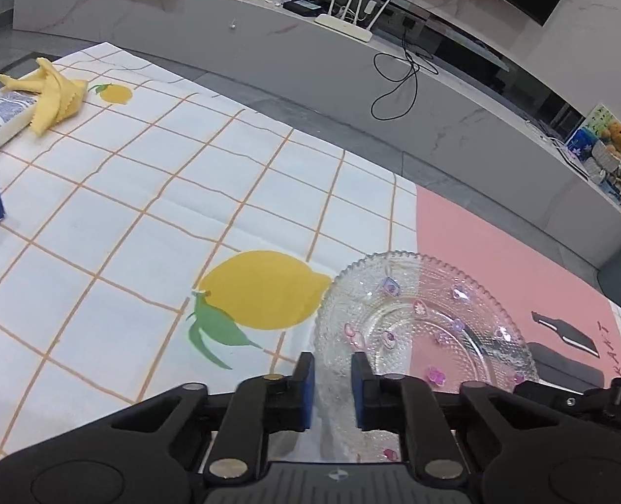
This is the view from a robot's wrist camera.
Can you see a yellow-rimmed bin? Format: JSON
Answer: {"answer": false}
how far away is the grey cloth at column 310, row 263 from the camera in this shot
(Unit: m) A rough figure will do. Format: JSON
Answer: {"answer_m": null}
